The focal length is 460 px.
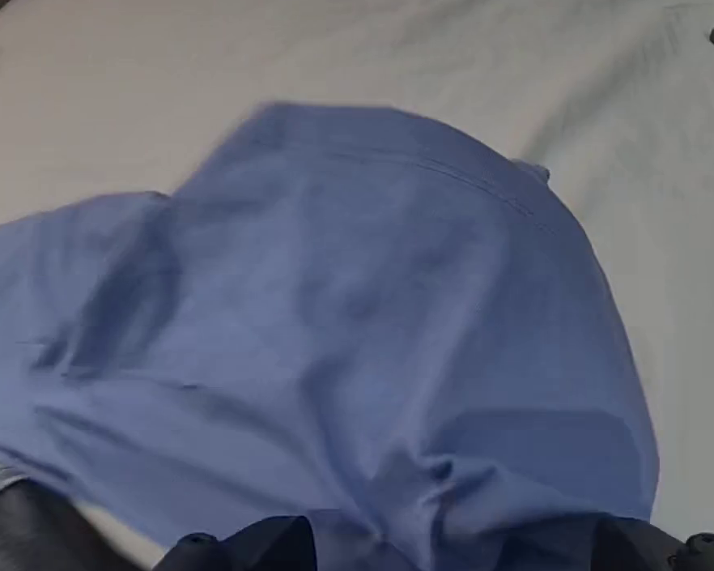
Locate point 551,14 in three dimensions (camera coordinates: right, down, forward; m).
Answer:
(0.124, -0.193, 0.266)

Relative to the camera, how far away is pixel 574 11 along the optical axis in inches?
10.45

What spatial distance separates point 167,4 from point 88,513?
47.3cm

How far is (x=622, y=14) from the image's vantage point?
0.259m

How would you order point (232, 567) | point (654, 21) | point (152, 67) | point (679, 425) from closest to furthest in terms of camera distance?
point (232, 567) → point (679, 425) → point (654, 21) → point (152, 67)

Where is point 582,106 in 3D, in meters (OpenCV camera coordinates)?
(0.114, -0.098, 0.212)

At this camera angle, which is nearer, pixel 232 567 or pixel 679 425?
pixel 232 567

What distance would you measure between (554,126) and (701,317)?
11.8 centimetres

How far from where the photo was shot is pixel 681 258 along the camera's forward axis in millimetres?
158

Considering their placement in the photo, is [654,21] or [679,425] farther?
[654,21]

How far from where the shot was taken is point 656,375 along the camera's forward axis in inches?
5.42

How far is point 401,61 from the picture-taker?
0.839 feet

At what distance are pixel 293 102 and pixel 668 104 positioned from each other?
21.3 cm

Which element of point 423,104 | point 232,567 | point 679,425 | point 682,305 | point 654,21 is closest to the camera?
point 232,567

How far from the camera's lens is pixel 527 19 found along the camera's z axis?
265 mm

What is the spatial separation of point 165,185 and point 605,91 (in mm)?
246

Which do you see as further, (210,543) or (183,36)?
(183,36)

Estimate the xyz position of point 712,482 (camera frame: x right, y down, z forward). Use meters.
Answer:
(0.119, 0.067, 0.114)

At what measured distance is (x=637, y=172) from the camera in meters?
0.184

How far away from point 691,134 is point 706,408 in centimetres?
15.2

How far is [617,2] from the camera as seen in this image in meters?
0.269

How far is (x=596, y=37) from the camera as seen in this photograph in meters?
0.245
